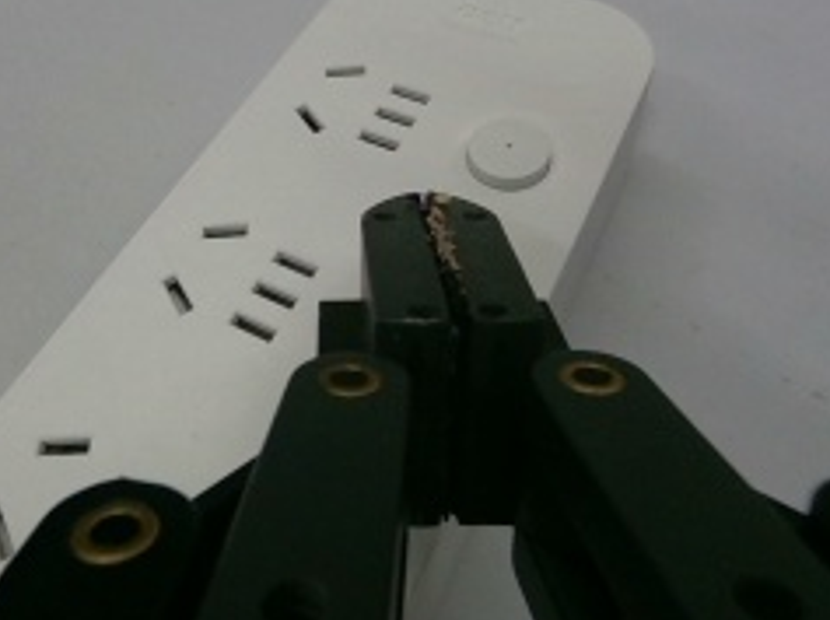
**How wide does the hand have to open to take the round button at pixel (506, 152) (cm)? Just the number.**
1.4

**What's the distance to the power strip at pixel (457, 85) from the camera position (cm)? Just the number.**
14.4

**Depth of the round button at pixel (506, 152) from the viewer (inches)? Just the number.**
5.2

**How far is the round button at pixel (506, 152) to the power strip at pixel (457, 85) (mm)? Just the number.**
20

